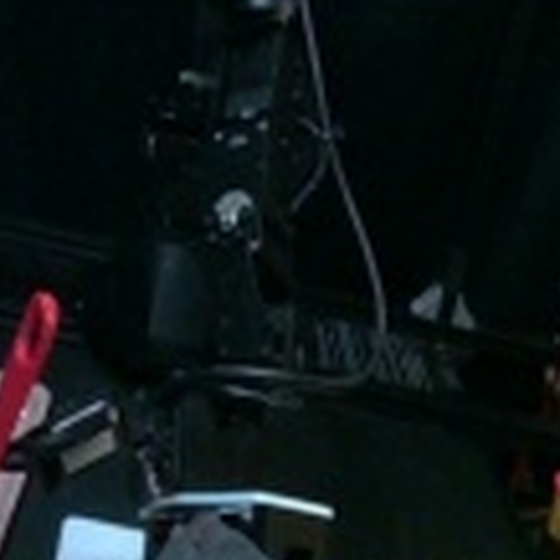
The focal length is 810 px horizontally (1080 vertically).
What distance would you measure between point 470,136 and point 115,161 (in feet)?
1.245

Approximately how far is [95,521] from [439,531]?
11.10 inches

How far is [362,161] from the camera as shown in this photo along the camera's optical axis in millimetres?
904

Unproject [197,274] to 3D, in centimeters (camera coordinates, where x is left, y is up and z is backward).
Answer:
(7.5, 0.3, -73.6)

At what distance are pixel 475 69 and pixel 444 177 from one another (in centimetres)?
8.7

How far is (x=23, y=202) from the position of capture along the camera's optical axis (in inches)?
35.22

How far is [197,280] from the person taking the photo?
2.414 ft

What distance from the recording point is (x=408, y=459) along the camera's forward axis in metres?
0.736

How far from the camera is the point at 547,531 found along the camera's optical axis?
102.5cm

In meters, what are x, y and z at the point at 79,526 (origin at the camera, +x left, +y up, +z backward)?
(0.142, -0.130, -0.551)

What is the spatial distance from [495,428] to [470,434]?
0.025m

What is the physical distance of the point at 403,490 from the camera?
2.278 ft

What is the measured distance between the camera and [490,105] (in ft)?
2.930

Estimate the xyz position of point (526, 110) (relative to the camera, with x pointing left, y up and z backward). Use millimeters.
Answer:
(-255, 130, -911)

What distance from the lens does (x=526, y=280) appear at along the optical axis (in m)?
0.944

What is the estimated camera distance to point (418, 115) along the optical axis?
0.897 meters
